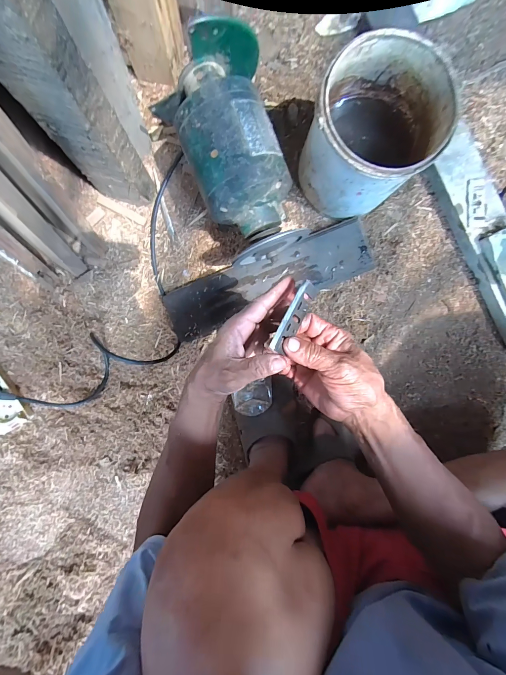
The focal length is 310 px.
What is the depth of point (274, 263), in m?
0.55
